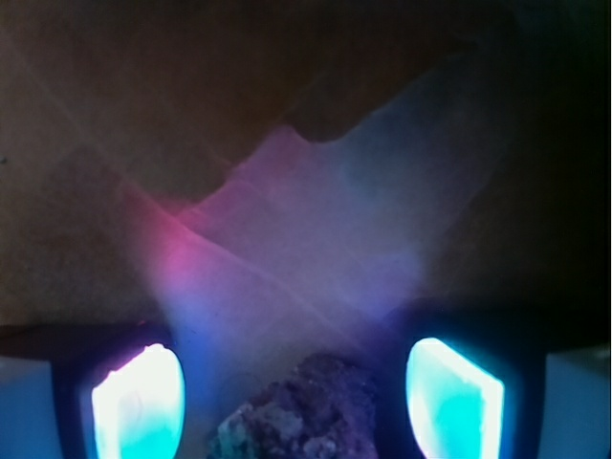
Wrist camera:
the spot at [388, 240] observed depth (cm): 8.5
distance the spot at [319, 169] to the spot at [510, 211] (cm): 5.2
depth at the spot at [518, 160] (cm): 8.1
d(the spot at [388, 240], the spot at [578, 221]) (cm): 5.3
the spot at [494, 275]–the spot at [518, 160] distance (cm): 3.2
the spot at [319, 169] range from camera (cm): 8.3
measured depth of the spot at [578, 221] (cm): 8.0
the spot at [390, 124] depth (cm): 8.2
